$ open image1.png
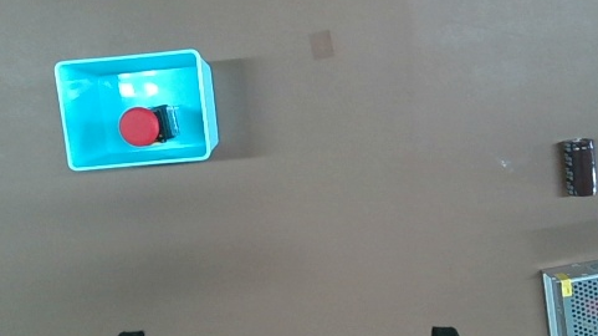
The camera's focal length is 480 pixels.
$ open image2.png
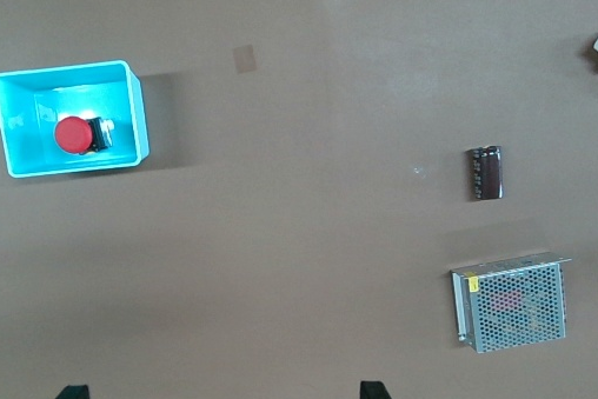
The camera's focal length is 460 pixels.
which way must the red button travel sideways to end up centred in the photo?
right

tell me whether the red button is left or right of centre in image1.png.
left

